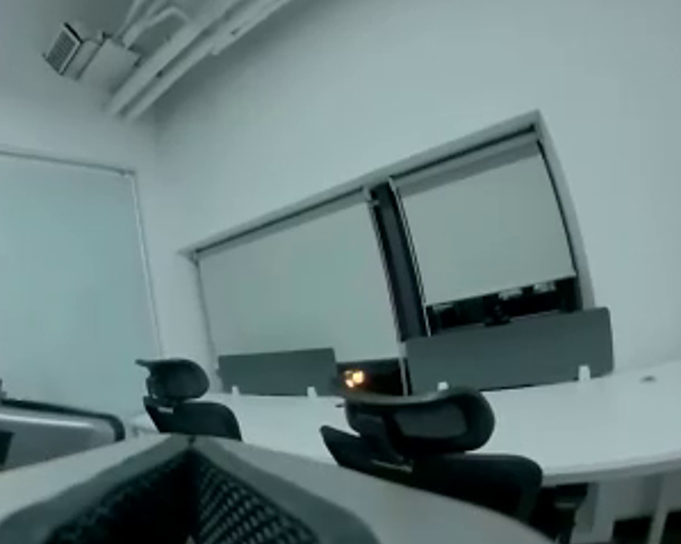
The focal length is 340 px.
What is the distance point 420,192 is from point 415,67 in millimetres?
584

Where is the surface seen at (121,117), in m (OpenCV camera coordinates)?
(-1.441, -1.127, 1.926)

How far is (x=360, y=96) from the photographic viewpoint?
166.6 cm

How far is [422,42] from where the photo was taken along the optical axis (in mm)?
1533

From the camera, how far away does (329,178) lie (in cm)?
175.0

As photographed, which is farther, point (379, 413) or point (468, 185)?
point (468, 185)

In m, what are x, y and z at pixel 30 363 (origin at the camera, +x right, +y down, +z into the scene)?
(-1.431, 0.477, 1.158)

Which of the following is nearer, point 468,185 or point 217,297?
point 468,185

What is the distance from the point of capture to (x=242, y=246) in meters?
2.12

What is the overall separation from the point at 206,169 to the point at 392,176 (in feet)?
3.81

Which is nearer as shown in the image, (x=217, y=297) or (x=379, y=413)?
(x=379, y=413)

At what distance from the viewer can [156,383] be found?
3.535 feet

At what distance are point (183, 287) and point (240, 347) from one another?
0.57m

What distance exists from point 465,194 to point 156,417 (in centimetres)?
165.0

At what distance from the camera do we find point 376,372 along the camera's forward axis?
1.82 metres

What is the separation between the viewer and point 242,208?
1960mm

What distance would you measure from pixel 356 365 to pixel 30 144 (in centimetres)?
221.7

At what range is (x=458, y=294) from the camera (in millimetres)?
1706

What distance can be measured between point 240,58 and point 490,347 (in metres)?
2.08

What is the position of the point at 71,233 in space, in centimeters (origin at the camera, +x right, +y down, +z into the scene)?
(-145.0, -22.1, 148.3)

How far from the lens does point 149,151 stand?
2.10m
